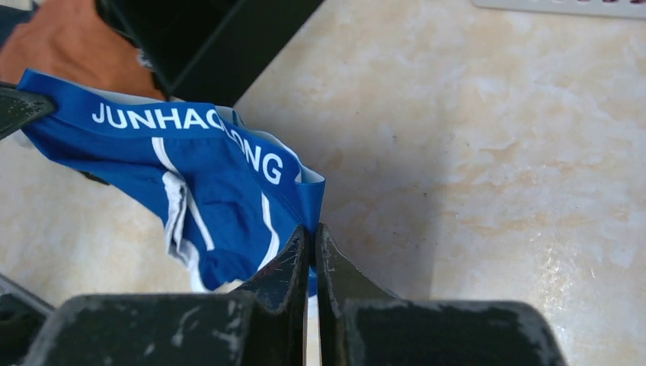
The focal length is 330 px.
At what distance from the camera does the spot at pixel (214, 168) appear? I need it in inches. Leave out the unit.
Answer: 11.4
Depth estimate for the spot at pixel (358, 65), please. I need it in inches. Leave out the unit.
Answer: 12.4
depth of the spot at pixel (65, 221)
I need it in inches. Leave out the unit.
Answer: 19.1
